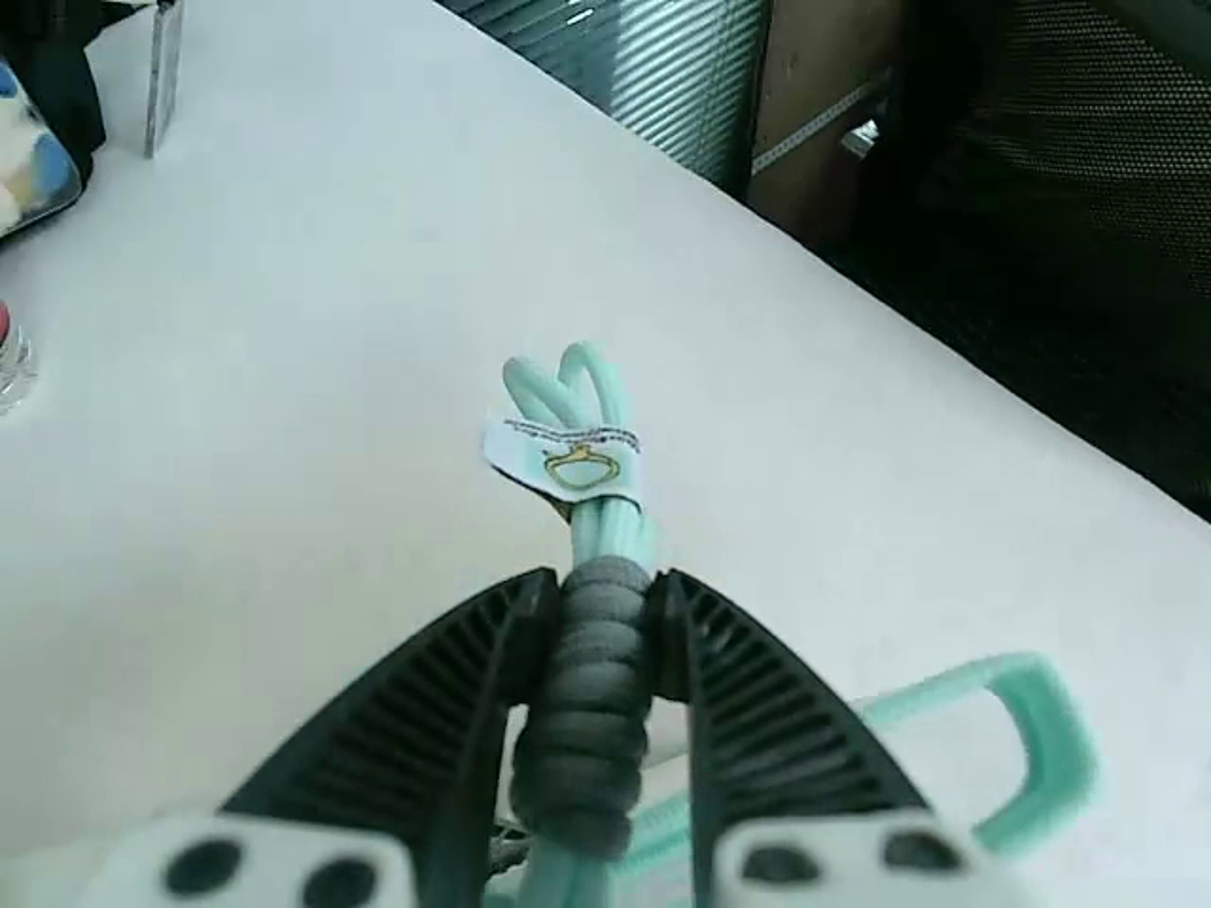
**Question:** longest dimension the white paper tag near (570, 464)
Answer in millimetres. Digits only.
**Answer:** 29

